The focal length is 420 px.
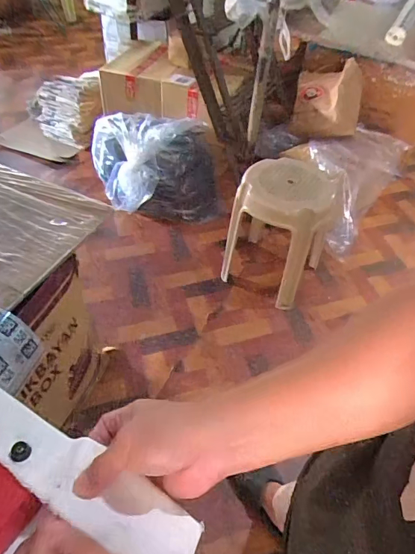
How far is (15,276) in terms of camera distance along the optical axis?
0.96 metres

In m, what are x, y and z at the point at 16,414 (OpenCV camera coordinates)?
(-0.160, 0.116, 0.350)

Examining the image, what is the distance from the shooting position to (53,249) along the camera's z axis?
1.03 meters

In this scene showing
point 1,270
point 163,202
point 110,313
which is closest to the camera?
point 1,270

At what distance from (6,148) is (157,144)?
3.784 feet

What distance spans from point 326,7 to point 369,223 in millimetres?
1044

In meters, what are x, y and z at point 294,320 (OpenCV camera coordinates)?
(0.323, 0.162, 1.547)

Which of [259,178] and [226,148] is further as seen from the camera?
[226,148]

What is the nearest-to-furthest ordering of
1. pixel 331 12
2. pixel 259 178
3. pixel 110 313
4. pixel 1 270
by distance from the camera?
pixel 1 270 < pixel 259 178 < pixel 110 313 < pixel 331 12

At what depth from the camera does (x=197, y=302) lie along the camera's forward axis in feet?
5.30

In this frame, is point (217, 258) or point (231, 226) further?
point (217, 258)

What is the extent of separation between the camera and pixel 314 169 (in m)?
1.63

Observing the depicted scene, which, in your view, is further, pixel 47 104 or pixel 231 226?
pixel 47 104

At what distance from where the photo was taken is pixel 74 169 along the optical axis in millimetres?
2100

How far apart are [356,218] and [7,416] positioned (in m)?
1.83

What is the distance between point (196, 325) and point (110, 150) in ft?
2.61

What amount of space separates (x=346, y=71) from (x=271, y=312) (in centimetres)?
104.0

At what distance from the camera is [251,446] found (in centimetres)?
31.8

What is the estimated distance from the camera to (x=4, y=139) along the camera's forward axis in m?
2.42

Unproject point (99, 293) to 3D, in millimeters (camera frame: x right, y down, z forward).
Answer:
(-408, 64, 1575)

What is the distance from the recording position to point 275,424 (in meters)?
0.31

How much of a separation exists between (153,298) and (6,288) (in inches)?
28.44

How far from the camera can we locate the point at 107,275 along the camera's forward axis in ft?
5.36
